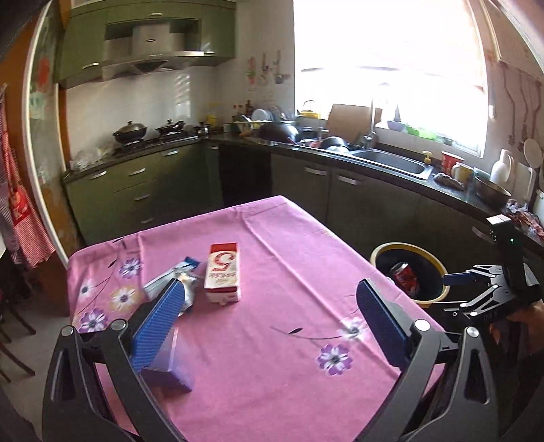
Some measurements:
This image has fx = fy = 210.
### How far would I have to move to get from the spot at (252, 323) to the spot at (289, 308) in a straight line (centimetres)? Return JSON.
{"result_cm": 6.1}

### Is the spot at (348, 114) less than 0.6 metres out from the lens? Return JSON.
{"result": false}

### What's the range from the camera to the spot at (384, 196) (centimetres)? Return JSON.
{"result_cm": 72.9}

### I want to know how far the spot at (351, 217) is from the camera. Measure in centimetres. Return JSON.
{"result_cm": 87.9}

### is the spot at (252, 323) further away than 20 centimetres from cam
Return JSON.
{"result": true}

